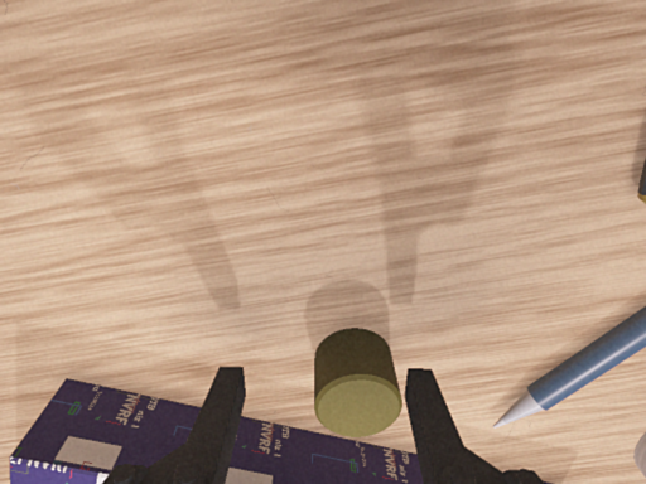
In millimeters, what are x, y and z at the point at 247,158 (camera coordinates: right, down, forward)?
(-22, -25, 122)

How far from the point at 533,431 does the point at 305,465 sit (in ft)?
0.331

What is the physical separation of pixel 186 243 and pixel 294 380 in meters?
0.070

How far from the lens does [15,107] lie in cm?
11.4

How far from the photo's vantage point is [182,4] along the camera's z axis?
0.340 feet

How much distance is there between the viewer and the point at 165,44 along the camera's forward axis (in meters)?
0.108

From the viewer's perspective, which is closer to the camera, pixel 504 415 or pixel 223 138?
pixel 223 138

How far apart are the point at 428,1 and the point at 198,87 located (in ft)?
0.211

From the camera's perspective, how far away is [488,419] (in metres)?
0.176

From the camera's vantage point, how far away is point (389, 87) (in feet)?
0.372

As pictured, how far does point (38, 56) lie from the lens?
0.108 metres

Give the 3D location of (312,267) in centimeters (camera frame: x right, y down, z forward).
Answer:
(-0.4, 0.9, 14.0)

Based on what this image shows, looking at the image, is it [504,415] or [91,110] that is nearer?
[91,110]

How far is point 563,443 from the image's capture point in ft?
0.602

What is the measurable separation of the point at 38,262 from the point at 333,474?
134mm

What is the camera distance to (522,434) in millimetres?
180
